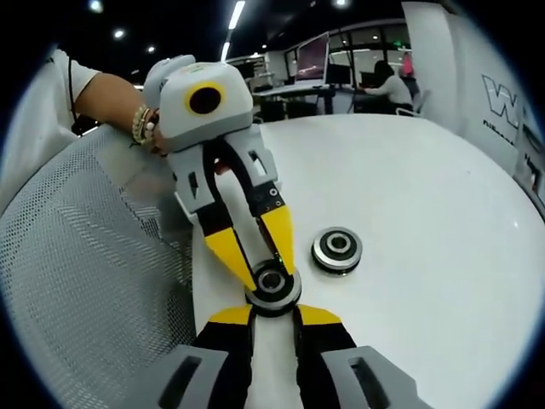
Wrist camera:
Input: depth from camera for pixel (370, 240)
(A) 0.26 m (B) 0.06 m (C) 0.16 m (D) 0.10 m
Output: C
Input: depth from camera for pixel (305, 204)
(A) 0.13 m (B) 0.09 m (C) 0.33 m (D) 0.21 m
Output: D
Input: depth from camera for pixel (359, 215)
(A) 0.38 m (B) 0.09 m (C) 0.19 m
Output: C
